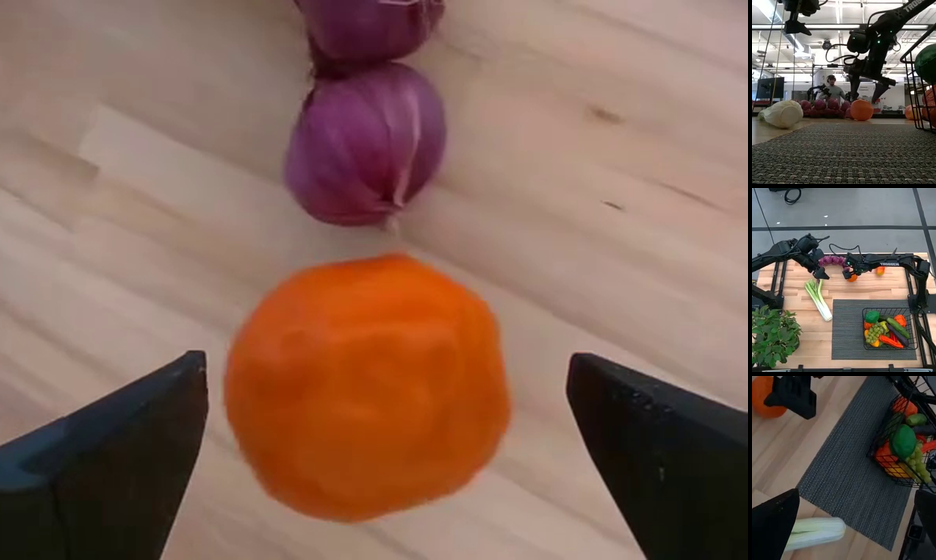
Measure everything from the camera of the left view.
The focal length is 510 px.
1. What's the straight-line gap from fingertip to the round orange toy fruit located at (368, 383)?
Roughly 0.7 cm
